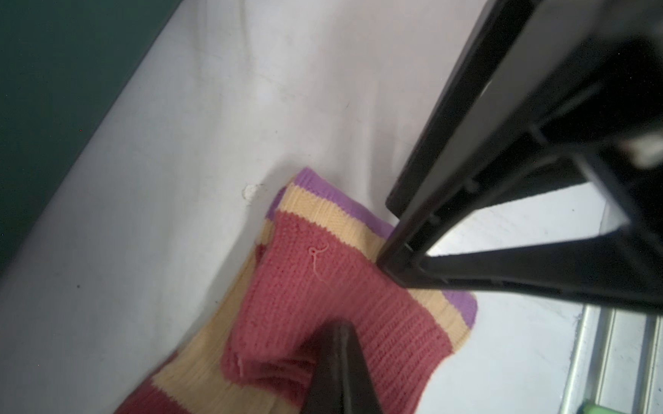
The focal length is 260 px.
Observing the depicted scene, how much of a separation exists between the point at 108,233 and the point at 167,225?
0.069 feet

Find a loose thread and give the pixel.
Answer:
(317, 257)

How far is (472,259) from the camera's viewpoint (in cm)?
7.4

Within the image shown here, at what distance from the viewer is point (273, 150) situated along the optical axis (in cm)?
11.8

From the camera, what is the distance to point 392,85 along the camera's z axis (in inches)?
5.22

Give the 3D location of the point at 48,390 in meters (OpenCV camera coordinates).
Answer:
(-0.098, 0.059, 0.096)

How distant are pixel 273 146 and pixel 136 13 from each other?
0.07m

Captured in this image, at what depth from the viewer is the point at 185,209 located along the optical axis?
0.360 ft

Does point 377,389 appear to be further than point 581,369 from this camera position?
No

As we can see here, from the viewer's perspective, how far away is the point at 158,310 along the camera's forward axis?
104 millimetres

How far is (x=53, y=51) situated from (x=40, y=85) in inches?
0.41

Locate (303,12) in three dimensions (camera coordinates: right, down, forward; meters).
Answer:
(-0.015, -0.096, 0.130)

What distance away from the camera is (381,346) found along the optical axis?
9.4 centimetres

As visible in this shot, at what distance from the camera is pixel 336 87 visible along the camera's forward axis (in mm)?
128

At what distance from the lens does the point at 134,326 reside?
10.2 cm

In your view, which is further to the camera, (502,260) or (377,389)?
(377,389)

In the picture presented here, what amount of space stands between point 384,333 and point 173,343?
0.265 ft

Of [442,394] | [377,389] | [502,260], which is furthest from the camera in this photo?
[442,394]
